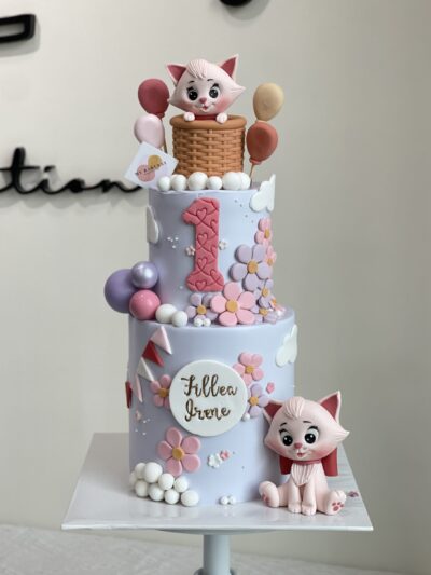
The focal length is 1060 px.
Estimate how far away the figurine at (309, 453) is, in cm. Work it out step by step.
Edges: (303, 397), (303, 515)
Actual span ≈ 12.2 cm
Span in the image = 515 − 397 = 118 px
Depth = focal length × actual span ÷ span in the image = 1060 × 12.2 ÷ 118 = 109.6 cm
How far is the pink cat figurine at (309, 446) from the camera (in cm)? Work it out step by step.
Edges: (304, 398), (304, 515)
Actual span ≈ 12.2 cm
Span in the image = 515 − 398 = 117 px
Depth = focal length × actual span ÷ span in the image = 1060 × 12.2 ÷ 117 = 110.5 cm
